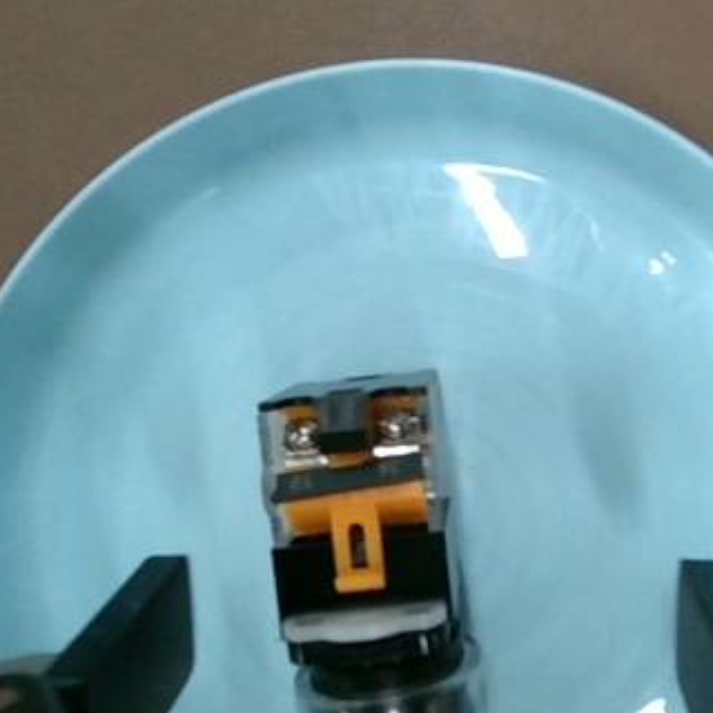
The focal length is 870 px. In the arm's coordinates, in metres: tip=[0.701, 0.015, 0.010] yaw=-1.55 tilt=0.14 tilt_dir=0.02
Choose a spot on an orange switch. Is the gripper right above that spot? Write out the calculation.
Orange switch: pixel (359, 575)
Spot straight below the gripper: (434, 610)
Gap right in the picture ≈ -0.011 m
Gap up in the picture ≈ 0.012 m
Picture right, in the arm's axes = (cos(yaw), sin(yaw)) = (cos(-1.55), sin(-1.55)) = (0.021, -1.000)
Picture up, in the arm's axes = (-sin(yaw), cos(yaw)) = (1.000, 0.021)
Move = gap right × picture right + gap up × picture up = -0.011 × (0.021, -1.000) + 0.012 × (1.000, 0.021) = (0.012, 0.011) m
Target = tip + move = (0.701, 0.015) + (0.012, 0.011) = (0.713, 0.026) m
Length of the move = √(0.012² + 0.011²) = 0.016 m
Lined up (within 0.02 m)? 0.016 < 0.02, so yes
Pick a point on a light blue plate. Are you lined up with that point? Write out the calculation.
Light blue plate: pixel (705, 364)
Spot straight below the gripper: (434, 610)
Gap right in the picture ≈ 0.055 m
Gap up in the picture ≈ 0.045 m
Picture right, in the arm's axes = (cos(yaw), sin(yaw)) = (cos(-1.55), sin(-1.55)) = (0.021, -1.000)
Picture up, in the arm's axes = (-sin(yaw), cos(yaw)) = (1.000, 0.021)
Move = gap right × picture right + gap up × picture up = 0.055 × (0.021, -1.000) + 0.045 × (1.000, 0.021) = (0.046, -0.054) m
Target = tip + move = (0.701, 0.015) + (0.046, -0.054) = (0.747, -0.039) m
Length of the move = √(0.046² + (-0.054)²) = 0.071 m
Lined up (within 0.02 m)? 0.071 ≥ 0.02, so no
